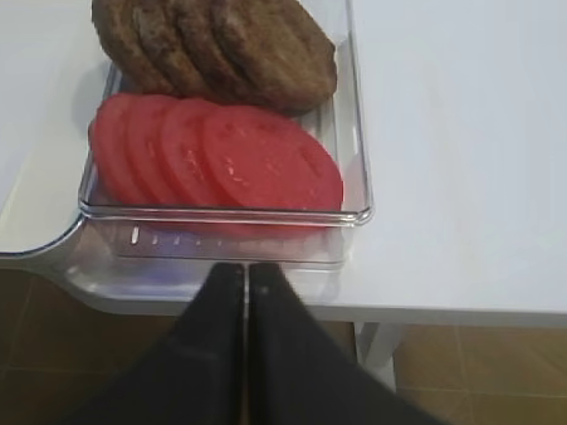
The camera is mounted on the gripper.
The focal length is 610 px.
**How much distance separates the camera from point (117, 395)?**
6.9 centimeters.

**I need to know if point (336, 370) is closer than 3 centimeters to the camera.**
No.

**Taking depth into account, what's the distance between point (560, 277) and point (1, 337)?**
105.0 centimeters.

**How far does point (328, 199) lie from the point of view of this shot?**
31.9 centimeters.

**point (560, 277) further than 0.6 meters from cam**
No.

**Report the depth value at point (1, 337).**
112.5 centimeters.

